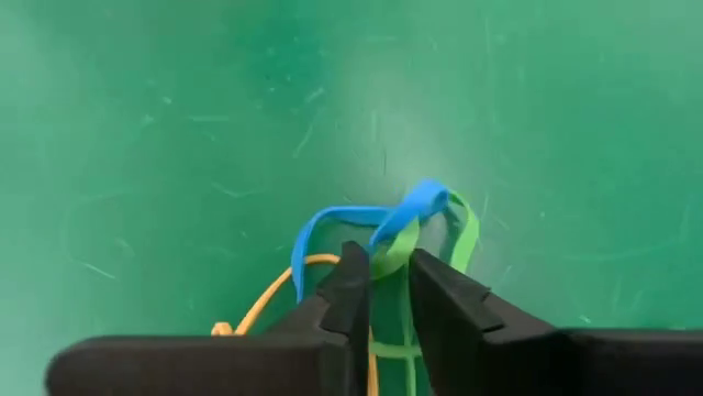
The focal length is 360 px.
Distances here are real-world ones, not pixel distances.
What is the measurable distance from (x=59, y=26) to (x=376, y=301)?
17.6cm

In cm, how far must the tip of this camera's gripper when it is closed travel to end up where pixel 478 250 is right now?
3.5

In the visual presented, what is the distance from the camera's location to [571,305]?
119 millimetres

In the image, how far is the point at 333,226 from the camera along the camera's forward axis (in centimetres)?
12.8

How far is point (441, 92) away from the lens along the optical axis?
0.454 feet

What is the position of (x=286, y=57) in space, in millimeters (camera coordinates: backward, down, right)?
(-145, -57, -29)

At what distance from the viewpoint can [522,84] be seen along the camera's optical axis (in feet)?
0.45

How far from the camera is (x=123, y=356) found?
34mm

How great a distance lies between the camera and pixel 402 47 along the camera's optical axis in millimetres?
144

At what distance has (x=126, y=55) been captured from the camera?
0.486 feet

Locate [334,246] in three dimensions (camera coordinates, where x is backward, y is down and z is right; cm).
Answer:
(-12.6, 1.7, -0.8)

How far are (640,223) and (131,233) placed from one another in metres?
0.18

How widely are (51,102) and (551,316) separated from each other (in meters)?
0.21

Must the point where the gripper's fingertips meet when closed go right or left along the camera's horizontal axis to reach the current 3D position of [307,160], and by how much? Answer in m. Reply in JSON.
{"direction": "left", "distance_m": 0.029}

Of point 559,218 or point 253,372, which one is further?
point 559,218

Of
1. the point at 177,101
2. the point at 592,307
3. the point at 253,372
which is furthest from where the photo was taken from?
the point at 177,101

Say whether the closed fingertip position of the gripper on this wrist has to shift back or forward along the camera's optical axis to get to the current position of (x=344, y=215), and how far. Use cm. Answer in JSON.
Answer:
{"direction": "forward", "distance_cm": 2.0}

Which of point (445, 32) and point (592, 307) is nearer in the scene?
point (592, 307)

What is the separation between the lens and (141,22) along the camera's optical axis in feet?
0.50

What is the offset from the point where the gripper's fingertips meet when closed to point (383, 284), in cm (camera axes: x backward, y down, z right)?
(-1.1, 1.0, -0.1)

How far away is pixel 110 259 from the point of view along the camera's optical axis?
0.13 metres

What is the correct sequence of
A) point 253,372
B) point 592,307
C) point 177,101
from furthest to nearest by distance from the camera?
1. point 177,101
2. point 592,307
3. point 253,372

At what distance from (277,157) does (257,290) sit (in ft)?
0.16

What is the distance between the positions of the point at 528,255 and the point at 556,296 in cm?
1.6

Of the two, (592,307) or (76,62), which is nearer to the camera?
(592,307)

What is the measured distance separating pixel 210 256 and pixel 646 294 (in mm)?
151

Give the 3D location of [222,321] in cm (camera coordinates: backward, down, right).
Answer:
(-12.2, 4.2, -4.6)
